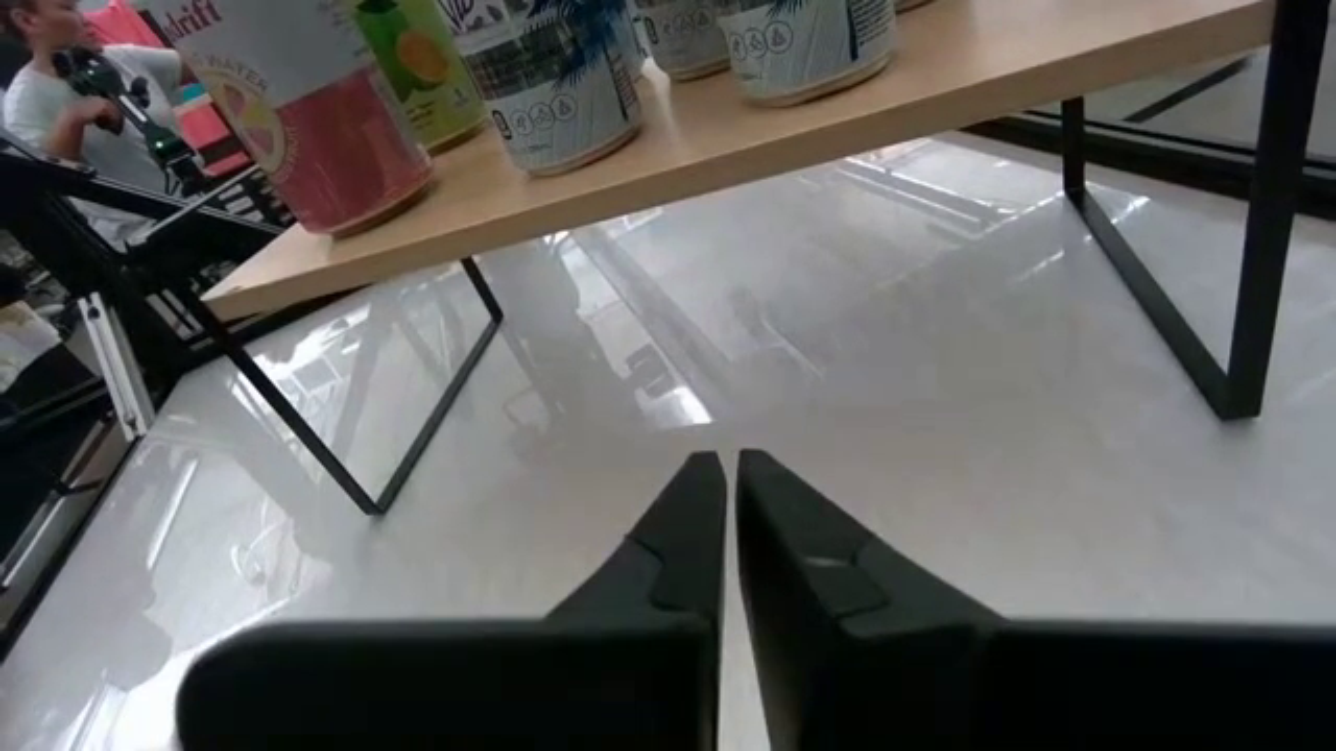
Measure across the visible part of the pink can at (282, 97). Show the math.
Real size ≈ 6.2 cm
Edge pixels: (236, 131), (363, 40)
Size in pixels = sqrt((363 - 236)^2 + (131 - 40)^2) = 156 px
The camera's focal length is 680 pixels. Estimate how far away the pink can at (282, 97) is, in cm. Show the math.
Depth = focal length * real size / size in pixels = 680 * 6.2 / 156 = 27.0 cm
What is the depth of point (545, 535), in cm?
32.6
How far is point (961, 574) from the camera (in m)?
0.237
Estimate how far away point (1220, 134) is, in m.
0.365
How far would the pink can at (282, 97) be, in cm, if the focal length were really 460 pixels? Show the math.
Depth = focal length * real size / size in pixels = 460 * 6.2 / 156 = 18.3 cm
